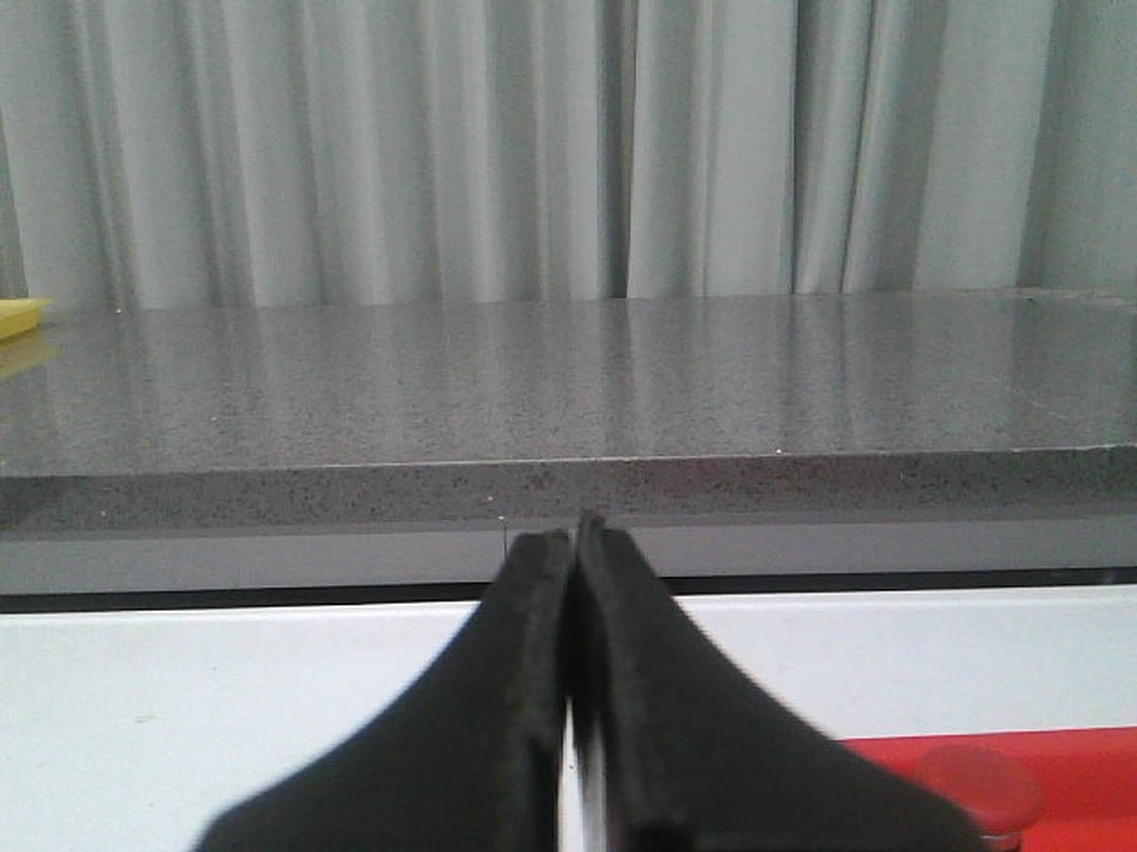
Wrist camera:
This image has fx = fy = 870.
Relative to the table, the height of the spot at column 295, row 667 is 0.0 inches.
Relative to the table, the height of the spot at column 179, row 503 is 2.9 inches.
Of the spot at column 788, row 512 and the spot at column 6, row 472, the spot at column 788, row 512 is lower.
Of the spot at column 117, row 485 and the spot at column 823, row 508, the spot at column 117, row 485 is higher.
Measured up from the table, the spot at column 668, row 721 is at 9.2 inches.
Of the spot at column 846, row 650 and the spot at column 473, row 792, the spot at column 846, row 650 is lower.
